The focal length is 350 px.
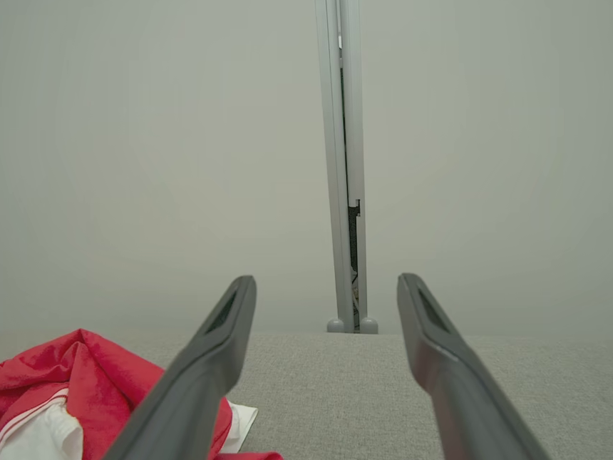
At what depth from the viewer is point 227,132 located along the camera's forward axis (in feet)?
2.303

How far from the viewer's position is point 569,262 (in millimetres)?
636

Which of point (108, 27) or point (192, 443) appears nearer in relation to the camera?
point (192, 443)

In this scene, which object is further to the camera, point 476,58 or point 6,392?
point 476,58

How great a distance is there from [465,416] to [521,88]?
27.07 inches

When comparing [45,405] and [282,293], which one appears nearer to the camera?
[45,405]

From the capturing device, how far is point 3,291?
2.927 ft

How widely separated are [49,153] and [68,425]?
75.1 centimetres

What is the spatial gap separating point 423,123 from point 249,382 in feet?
1.716

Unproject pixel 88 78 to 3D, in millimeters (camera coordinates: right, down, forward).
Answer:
(-427, -297, 724)

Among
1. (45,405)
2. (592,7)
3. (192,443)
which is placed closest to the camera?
(192,443)

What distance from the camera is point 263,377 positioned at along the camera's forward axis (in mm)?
373

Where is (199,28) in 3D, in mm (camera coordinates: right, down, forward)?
(-192, -363, 667)

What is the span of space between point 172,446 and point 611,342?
536 millimetres

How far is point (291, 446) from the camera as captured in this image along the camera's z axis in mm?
277

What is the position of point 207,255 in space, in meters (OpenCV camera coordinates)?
(-0.212, 0.056, 0.769)

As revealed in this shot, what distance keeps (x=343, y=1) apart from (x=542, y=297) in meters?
0.661

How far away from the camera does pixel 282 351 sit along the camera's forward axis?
43.2 centimetres

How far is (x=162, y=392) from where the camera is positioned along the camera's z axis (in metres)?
0.068

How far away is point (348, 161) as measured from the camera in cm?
68.2

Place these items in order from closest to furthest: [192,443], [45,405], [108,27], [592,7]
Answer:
[192,443], [45,405], [592,7], [108,27]

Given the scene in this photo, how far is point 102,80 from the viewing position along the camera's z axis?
72.0 centimetres

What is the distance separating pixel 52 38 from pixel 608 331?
4.047 feet
